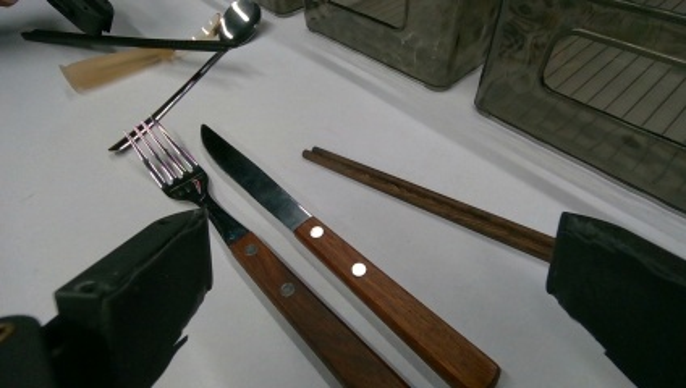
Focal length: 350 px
nearest to cam (pixel (x=164, y=270)|pixel (x=274, y=188)): pixel (x=164, y=270)
depth to pixel (x=347, y=223) (centimetres): 17.0
spatial distance pixel (x=426, y=128) to pixel (x=274, y=188) (centimetres): 9.6
distance between pixel (x=369, y=118) and pixel (x=660, y=78) (centimetres): 18.6
pixel (x=426, y=128) camera distance (centimetres): 21.0
pixel (x=128, y=222) depth estimate (centimetres): 18.0
pixel (x=660, y=78) depth estimate (centimetres): 22.1
pixel (x=369, y=118) observed depth (centimetres): 22.0
